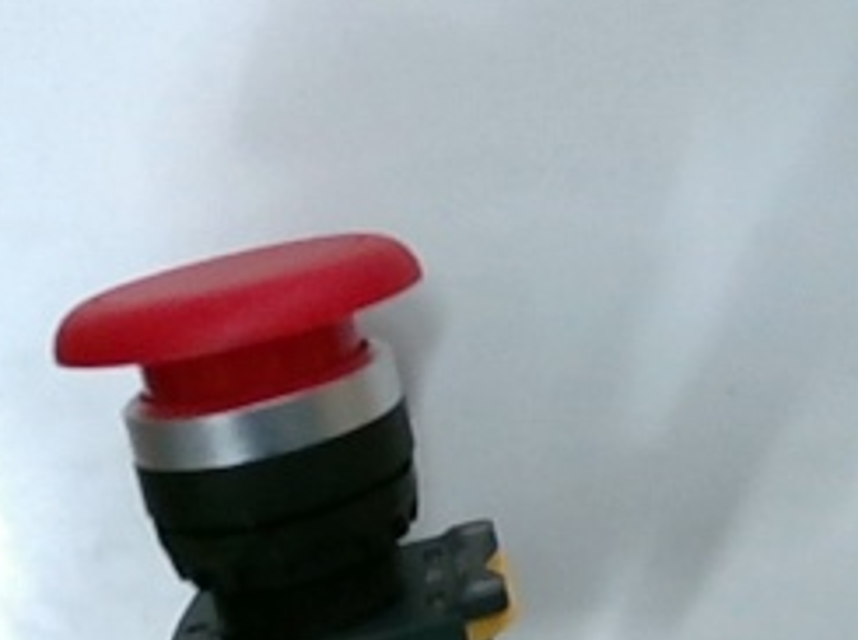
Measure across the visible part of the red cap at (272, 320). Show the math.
Physical size ≈ 3.5 cm
Edges: (87, 367), (410, 286)
Apparent size = √((410 - 87)² + (367 - 286)²) = 333 px
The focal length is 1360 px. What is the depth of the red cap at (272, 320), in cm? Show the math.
Depth = focal length × physical size / apparent size = 1360 × 3.5 / 333 = 14.3 cm
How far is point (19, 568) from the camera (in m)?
0.200
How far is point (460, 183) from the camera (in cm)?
18.9
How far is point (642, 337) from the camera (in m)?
0.195
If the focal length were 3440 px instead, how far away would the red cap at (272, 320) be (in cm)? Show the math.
Depth = focal length × physical size / apparent size = 3440 × 3.5 / 333 = 36.2 cm
